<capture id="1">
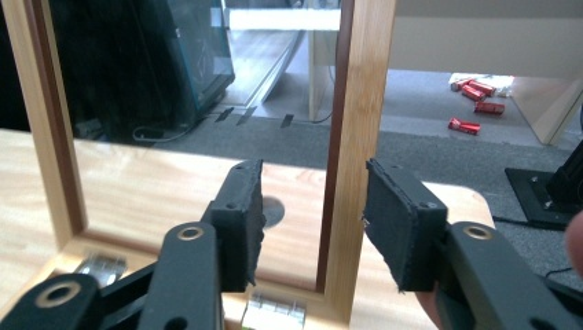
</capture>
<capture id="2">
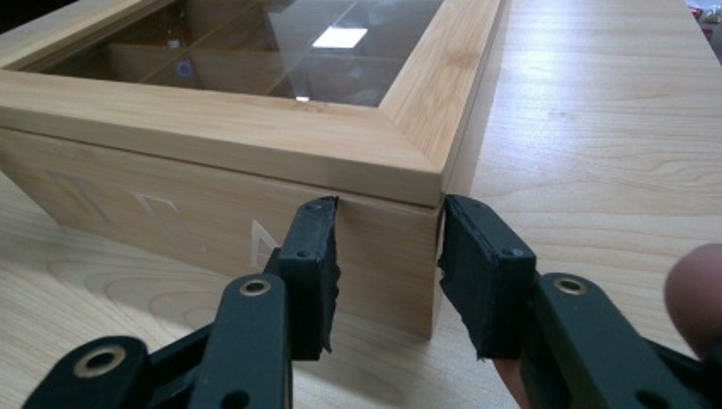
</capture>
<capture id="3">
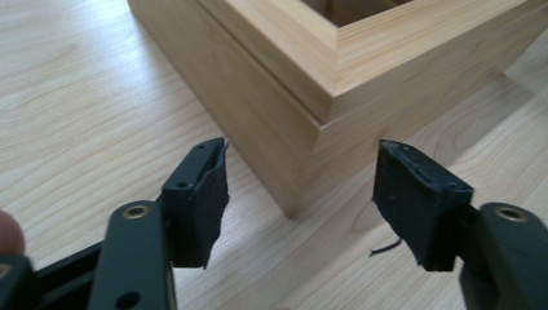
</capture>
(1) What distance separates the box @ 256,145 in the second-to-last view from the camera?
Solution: 0.09 m
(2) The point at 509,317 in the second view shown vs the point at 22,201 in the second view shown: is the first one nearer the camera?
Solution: yes
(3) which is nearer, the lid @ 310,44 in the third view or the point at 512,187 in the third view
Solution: the lid @ 310,44 in the third view
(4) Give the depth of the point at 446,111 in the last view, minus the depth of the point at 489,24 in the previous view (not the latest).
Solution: 0.06 m
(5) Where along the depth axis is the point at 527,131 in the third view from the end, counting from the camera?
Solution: 1.54 m
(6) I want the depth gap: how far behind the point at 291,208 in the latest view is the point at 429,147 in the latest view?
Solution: 0.05 m
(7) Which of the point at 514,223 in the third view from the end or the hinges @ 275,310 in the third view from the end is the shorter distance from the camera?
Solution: the hinges @ 275,310 in the third view from the end
